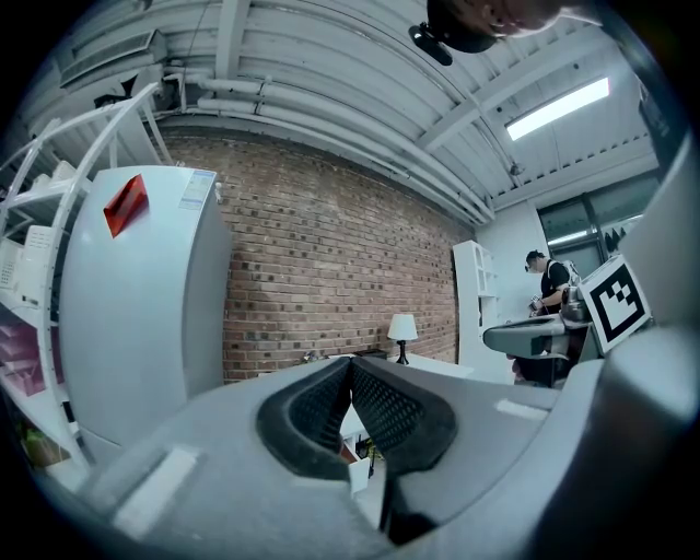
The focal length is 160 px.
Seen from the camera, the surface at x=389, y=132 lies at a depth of 111 cm.
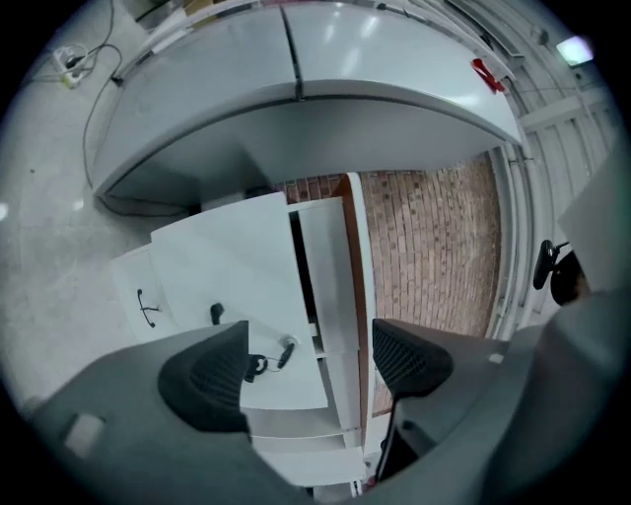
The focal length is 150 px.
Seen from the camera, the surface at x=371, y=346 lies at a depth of 22 cm.
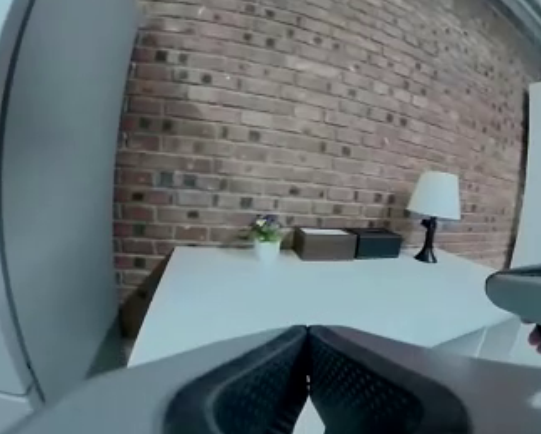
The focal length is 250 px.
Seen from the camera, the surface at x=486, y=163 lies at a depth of 116 cm.
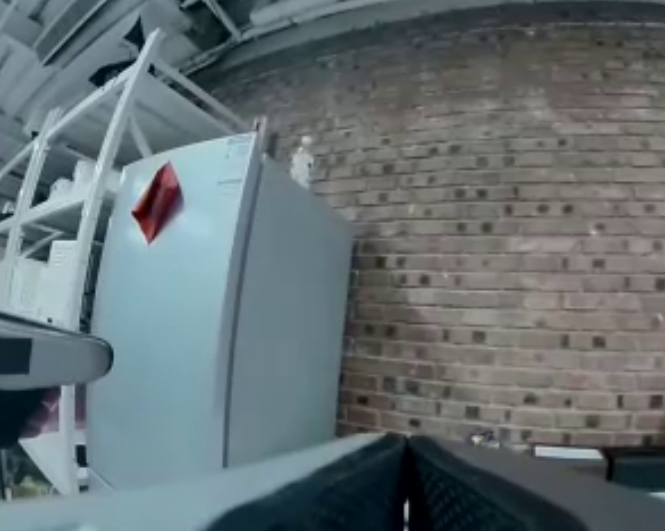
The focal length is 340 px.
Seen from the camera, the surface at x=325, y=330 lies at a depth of 102 cm.
